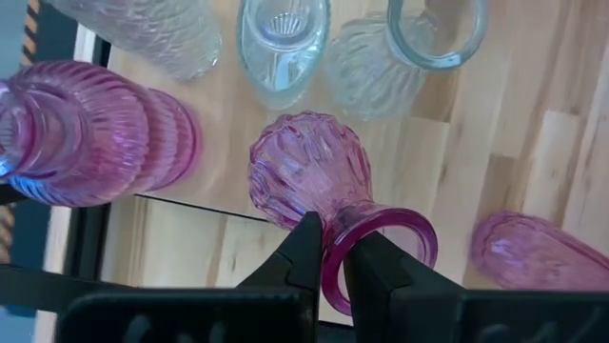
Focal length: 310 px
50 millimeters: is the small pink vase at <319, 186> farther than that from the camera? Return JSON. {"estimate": true}
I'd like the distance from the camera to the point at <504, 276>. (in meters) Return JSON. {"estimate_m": 0.250}
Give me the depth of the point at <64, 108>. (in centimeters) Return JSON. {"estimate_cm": 10.7}
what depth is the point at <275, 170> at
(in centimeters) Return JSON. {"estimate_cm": 12.8}
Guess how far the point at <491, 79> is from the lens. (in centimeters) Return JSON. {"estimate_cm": 27.4}
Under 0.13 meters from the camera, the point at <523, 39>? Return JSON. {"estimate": false}
